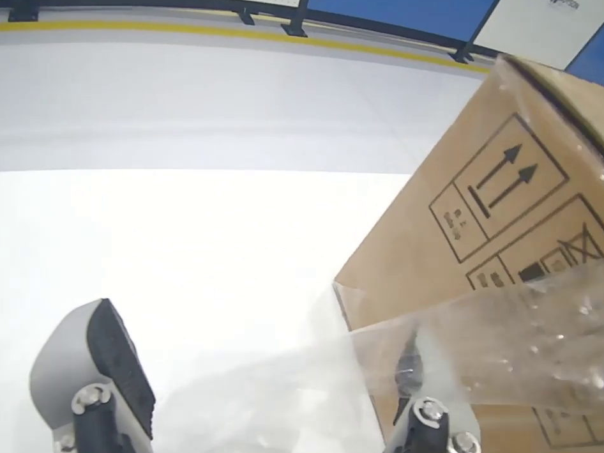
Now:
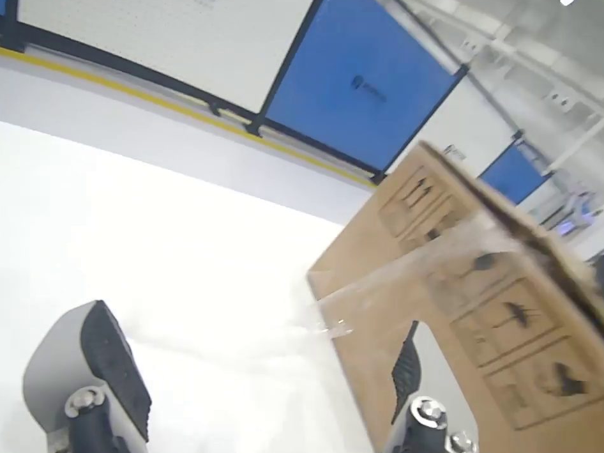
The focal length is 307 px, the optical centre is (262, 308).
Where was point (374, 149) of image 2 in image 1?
[453, 17]
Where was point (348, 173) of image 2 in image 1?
[421, 55]
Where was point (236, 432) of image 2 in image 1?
out of view
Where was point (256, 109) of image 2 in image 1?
[295, 0]
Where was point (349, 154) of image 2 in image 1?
[422, 30]
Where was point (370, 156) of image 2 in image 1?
[450, 27]
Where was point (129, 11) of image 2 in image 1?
out of view
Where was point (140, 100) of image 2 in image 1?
[162, 33]
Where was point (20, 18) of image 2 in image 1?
out of view
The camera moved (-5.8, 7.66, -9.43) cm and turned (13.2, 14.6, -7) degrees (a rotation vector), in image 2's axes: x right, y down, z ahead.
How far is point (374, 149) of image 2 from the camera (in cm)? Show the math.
Same point in image 1: (453, 17)
Lens distortion: too large to triangulate
Estimated depth ≈ 279.6 cm
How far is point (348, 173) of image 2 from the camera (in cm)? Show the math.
Same point in image 1: (421, 55)
Lens distortion: too large to triangulate
Estimated depth ≈ 279.3 cm
